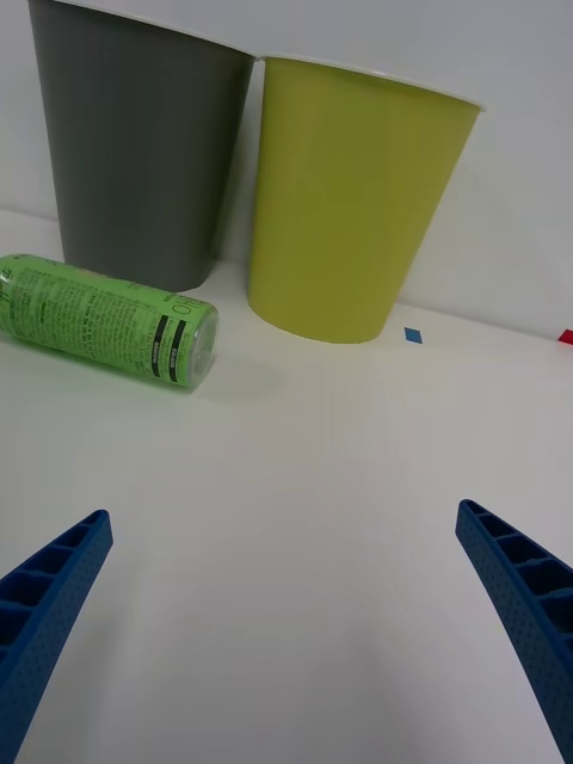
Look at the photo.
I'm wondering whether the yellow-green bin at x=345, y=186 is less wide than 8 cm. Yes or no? No.
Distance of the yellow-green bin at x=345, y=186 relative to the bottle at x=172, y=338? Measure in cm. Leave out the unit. 19.4
